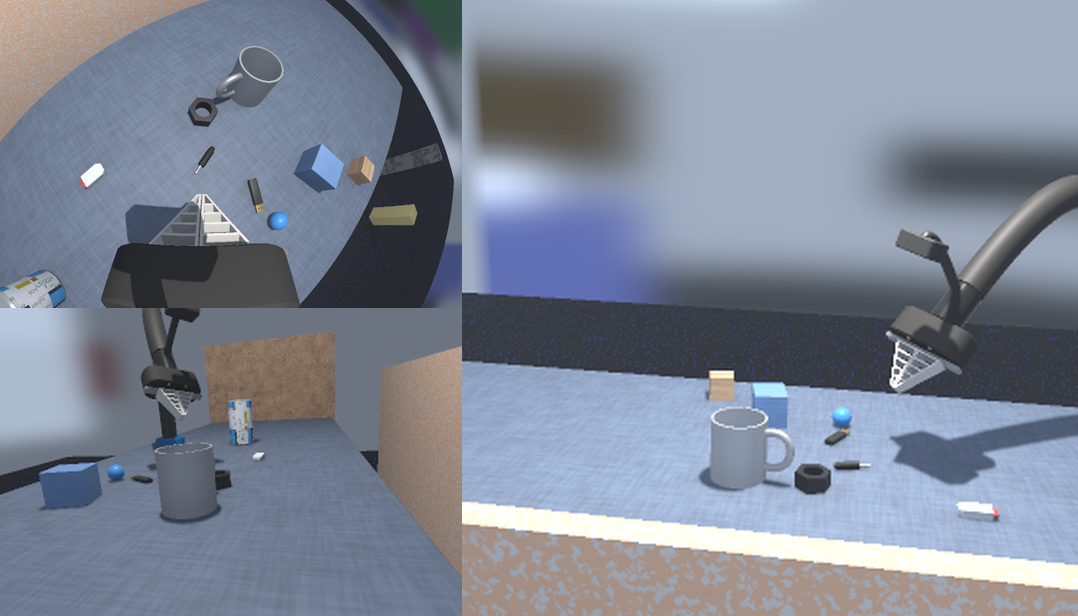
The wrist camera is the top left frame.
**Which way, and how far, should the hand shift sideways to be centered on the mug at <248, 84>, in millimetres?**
Right: 61 mm

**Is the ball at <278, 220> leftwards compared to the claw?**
No

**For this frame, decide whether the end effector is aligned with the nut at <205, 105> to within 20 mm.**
No

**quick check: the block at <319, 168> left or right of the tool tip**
Right

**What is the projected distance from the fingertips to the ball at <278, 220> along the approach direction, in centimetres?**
Roughly 4.7 cm

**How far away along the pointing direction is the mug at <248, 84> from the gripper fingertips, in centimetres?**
Roughly 14.4 cm

